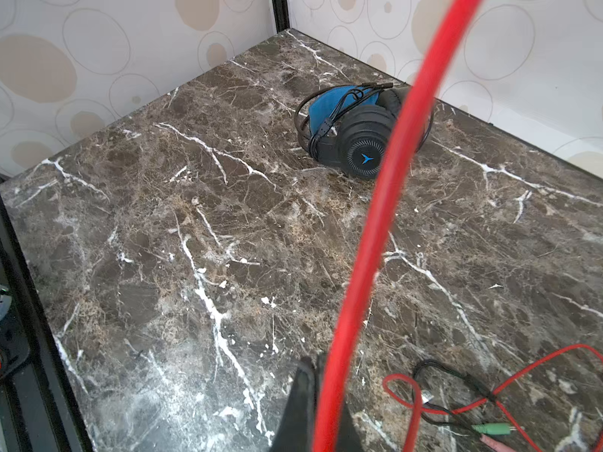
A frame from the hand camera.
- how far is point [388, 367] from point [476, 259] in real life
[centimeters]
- Roughly 18.1 centimeters
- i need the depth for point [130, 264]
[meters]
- Roughly 0.381 meters
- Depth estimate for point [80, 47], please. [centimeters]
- Roughly 50.2 centimeters
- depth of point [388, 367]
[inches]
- Roughly 11.1 inches
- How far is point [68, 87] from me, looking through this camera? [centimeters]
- Roughly 52.3 centimeters
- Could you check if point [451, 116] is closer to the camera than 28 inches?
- Yes
